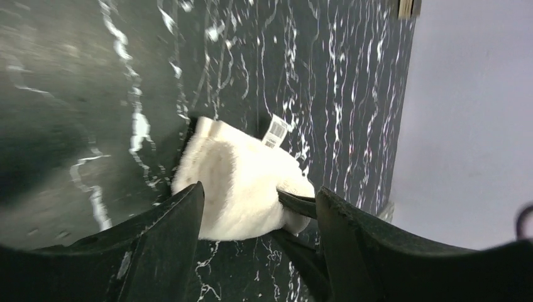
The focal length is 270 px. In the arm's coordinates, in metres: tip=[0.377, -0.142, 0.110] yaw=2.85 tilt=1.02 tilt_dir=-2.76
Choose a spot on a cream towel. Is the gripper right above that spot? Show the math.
Cream towel: at (241, 169)
Going straight down, the gripper lands at: (160, 153)
Offset right in the image: about 0.041 m
Offset up in the image: about -0.014 m
Image right, in the arm's axes = (cos(yaw), sin(yaw)) = (cos(2.85), sin(2.85)) = (-0.958, 0.287)
Image up, in the arm's axes = (-sin(yaw), cos(yaw)) = (-0.287, -0.958)
Move = offset right * image right + offset up * image up = 0.041 * (-0.958, 0.287) + (-0.014) * (-0.287, -0.958) = (-0.035, 0.025) m
New position = tip + move = (0.377, -0.142) + (-0.035, 0.025) = (0.342, -0.117) m
Length of the move = sqrt((-0.035)^2 + 0.025^2) = 0.043 m
Lined up (within 0.02 m)? 0.043 >= 0.02, so no
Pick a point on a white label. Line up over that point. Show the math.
White label: at (276, 133)
Going straight down, the gripper lands at: (160, 153)
Offset right in the image: about 0.134 m
Offset up in the image: about -0.008 m (as if seen from straight overhead; perspective puts the point's pixel above the landing spot)
Image right, in the arm's axes = (cos(yaw), sin(yaw)) = (cos(2.85), sin(2.85)) = (-0.958, 0.287)
Image up, in the arm's axes = (-sin(yaw), cos(yaw)) = (-0.287, -0.958)
Move = offset right * image right + offset up * image up = 0.134 * (-0.958, 0.287) + (-0.008) * (-0.287, -0.958) = (-0.126, 0.046) m
New position = tip + move = (0.377, -0.142) + (-0.126, 0.046) = (0.251, -0.096) m
Length of the move = sqrt((-0.126)^2 + 0.046^2) = 0.134 m
Lined up already (within 0.02 m)? 0.134 >= 0.02, so no
